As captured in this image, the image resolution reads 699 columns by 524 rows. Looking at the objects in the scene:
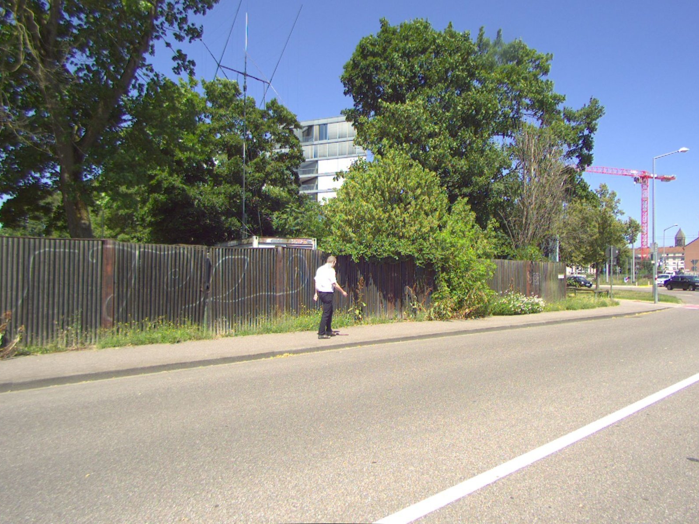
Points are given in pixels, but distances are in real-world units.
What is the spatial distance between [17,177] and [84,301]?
11461mm

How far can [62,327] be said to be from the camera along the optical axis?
26.2 ft

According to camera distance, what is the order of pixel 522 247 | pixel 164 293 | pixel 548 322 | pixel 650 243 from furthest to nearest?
pixel 650 243 → pixel 522 247 → pixel 548 322 → pixel 164 293

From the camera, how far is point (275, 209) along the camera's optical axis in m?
28.0

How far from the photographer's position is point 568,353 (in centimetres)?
833

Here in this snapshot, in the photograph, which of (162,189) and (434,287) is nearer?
(434,287)

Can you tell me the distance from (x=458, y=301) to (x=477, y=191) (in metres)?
10.0

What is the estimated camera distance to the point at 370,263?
13.1m

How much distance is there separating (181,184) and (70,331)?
20.2 meters

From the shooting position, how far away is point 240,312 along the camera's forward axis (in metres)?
10.3

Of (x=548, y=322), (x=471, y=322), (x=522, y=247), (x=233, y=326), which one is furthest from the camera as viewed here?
(x=522, y=247)

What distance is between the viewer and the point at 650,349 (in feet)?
28.7

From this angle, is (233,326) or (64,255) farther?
(233,326)

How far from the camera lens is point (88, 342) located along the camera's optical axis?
27.0 ft

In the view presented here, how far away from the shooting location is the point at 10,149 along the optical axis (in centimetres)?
1400

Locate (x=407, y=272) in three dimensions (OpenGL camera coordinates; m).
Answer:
(1.87, -0.33, -14.10)

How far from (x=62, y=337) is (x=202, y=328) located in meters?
2.68

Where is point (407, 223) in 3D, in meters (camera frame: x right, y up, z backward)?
(2.15, 1.37, -16.23)

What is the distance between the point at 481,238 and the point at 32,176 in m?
18.4

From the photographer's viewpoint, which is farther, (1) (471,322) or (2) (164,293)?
(1) (471,322)

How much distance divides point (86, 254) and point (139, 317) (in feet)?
5.16

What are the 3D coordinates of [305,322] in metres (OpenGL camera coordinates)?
(-1.12, -1.48, -10.87)

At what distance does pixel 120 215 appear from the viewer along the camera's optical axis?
4364 cm
